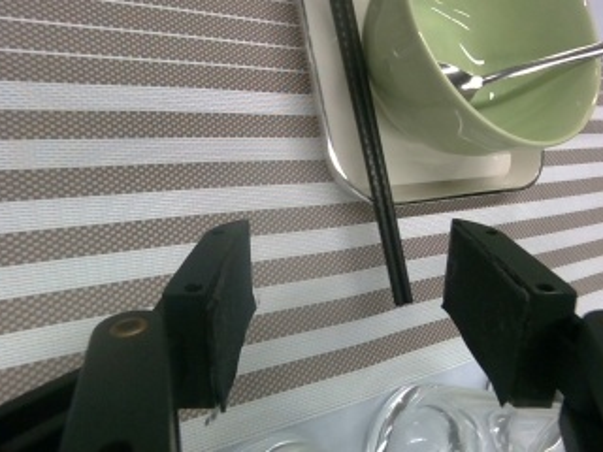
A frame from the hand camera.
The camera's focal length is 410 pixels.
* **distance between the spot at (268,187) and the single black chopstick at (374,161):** 4.9 centimeters.
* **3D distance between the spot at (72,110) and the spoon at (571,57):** 23.1 centimeters.
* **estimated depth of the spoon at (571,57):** 20.1 centimeters.
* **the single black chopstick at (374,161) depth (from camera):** 18.5 centimeters.
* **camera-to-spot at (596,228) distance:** 28.9 centimeters.
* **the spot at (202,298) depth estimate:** 7.2 centimeters.
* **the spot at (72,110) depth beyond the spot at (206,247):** 6.9 centimeters.
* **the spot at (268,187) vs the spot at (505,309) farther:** The spot at (268,187).
